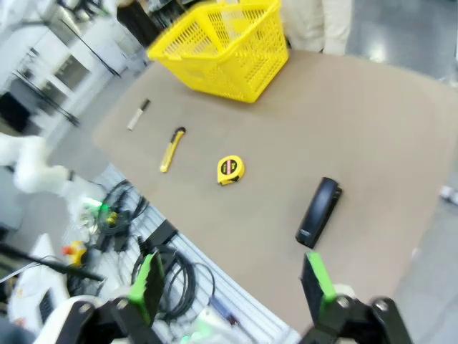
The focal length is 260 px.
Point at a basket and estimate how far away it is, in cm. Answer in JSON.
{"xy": [230, 67], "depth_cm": 51.5}
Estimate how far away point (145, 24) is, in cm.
198.6
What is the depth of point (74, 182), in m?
0.863
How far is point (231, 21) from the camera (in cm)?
67.9
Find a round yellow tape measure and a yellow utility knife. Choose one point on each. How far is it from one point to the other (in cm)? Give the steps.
Round yellow tape measure: at (231, 168), depth ≈ 55.2 cm
Yellow utility knife: at (180, 132), depth ≈ 71.2 cm
Gap across the image ≈ 17.7 cm
Depth gap = 71.2 - 55.2 = 16.0 cm
Total distance = √(gap across the image² + depth gap²) = √(17.7² + 16.0²) = 23.9 cm
